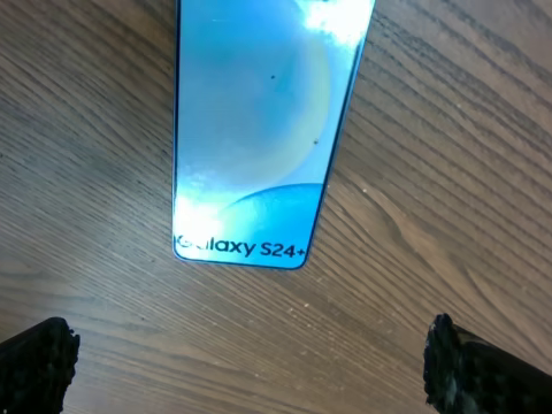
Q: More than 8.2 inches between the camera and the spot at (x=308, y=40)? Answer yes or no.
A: no
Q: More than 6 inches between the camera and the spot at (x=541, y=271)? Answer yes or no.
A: yes
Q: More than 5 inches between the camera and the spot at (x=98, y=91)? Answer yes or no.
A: yes
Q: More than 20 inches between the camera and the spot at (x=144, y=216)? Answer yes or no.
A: no
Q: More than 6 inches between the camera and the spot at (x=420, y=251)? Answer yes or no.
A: yes
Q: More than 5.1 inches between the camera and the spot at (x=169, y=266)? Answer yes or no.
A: yes
